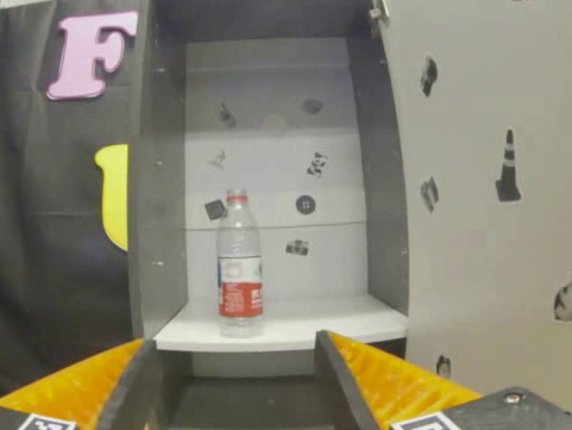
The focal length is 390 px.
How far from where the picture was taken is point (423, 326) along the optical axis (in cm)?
43.7

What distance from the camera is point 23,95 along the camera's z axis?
905 millimetres

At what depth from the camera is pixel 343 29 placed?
74.6 centimetres

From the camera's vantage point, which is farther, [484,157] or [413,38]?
[413,38]

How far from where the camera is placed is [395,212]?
0.610m

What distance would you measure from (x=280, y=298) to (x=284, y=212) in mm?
202

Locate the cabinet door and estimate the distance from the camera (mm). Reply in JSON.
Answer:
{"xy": [536, 156], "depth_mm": 240}

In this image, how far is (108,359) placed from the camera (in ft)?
0.434

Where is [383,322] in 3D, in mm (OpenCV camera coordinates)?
(151, 190, 553)

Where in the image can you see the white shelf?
(310, 325)

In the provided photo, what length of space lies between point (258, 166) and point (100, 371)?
2.266 ft

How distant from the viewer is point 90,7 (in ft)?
3.211

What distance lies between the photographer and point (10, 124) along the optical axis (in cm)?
88.7

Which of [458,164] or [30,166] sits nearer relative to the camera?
[458,164]

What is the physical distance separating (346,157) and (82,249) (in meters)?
0.717

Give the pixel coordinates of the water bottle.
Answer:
(239, 266)

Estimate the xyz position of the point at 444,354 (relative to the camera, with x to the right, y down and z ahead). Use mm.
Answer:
(180, 185, 381)

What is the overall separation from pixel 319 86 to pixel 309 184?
25.4 cm

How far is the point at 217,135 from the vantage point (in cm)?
78.9

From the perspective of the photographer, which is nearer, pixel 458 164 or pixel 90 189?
pixel 458 164

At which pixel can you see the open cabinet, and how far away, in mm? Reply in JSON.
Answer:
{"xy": [156, 192], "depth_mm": 559}
